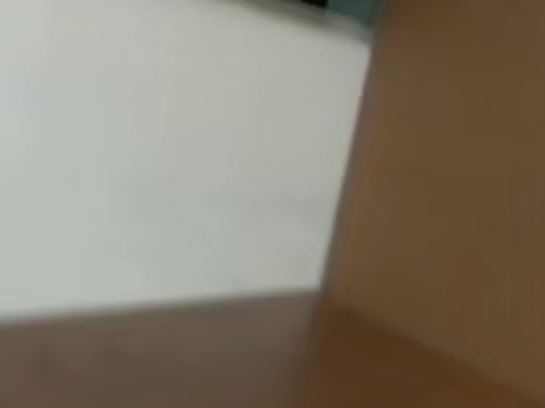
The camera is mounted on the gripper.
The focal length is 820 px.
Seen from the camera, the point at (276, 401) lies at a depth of 798 mm.
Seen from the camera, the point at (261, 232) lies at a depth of 1078 mm.
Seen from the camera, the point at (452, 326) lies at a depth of 1054 mm.
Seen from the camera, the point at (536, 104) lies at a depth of 974 mm.
